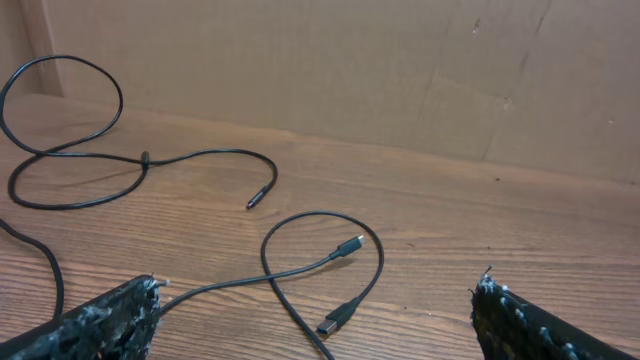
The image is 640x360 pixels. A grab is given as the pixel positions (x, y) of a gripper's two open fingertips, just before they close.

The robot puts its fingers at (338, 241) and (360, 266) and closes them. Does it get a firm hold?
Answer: Yes

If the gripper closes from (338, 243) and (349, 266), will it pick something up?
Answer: Yes

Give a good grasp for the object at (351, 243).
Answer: [[333, 246], [350, 266]]

